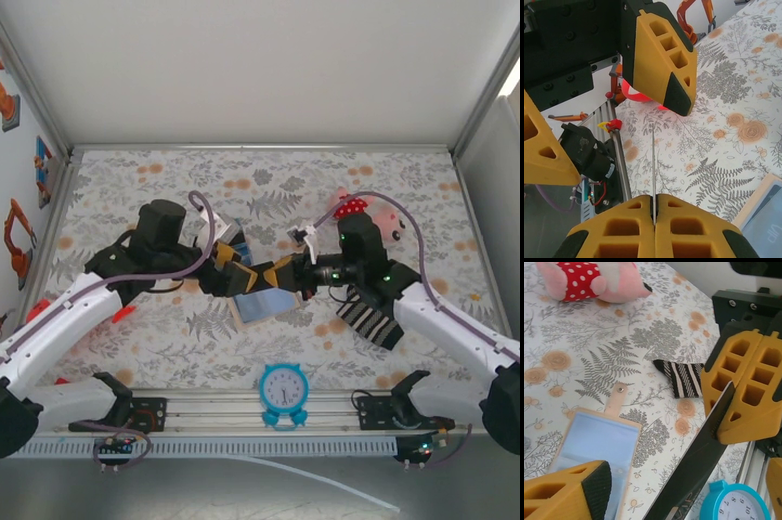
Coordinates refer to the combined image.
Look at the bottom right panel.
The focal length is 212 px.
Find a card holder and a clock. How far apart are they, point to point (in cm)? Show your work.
Card holder: at (595, 445), depth ≈ 29.7 cm
Clock: at (735, 504), depth ≈ 32.4 cm
Offset across the image ≈ 22.7 cm
Depth offset = 32.4 − 29.7 = 2.7 cm
Total distance = √(offset across the image² + depth offset²) = √(22.7² + 2.7²) = 22.9 cm
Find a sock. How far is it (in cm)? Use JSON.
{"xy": [681, 377], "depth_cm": 42.1}
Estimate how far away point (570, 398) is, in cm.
32.5
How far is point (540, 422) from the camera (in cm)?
29.2
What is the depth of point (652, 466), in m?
0.329
